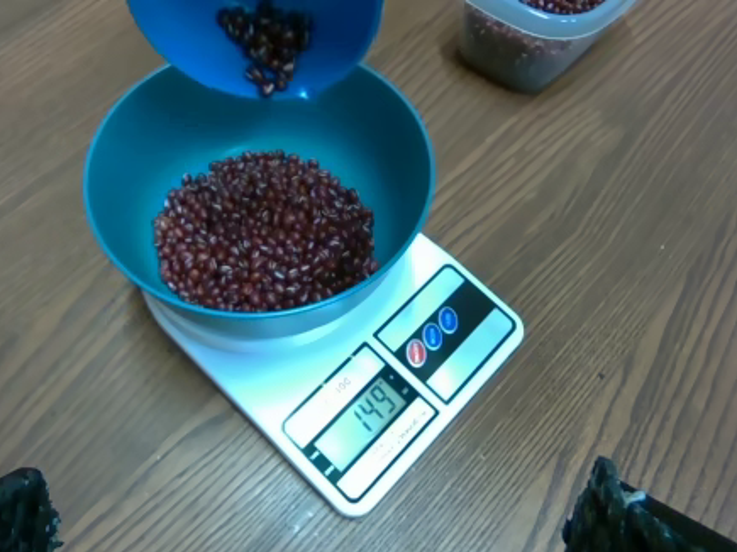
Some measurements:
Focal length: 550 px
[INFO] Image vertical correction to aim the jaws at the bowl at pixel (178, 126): Up.
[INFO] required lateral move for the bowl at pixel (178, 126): Left.
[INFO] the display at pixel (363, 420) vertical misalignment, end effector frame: Down 11 centimeters.
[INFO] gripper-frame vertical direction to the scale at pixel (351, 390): Down.
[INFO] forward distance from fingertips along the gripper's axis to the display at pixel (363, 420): 17 centimeters.
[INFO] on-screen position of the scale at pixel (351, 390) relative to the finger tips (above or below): Above.
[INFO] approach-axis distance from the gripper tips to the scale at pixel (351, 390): 18 centimeters.
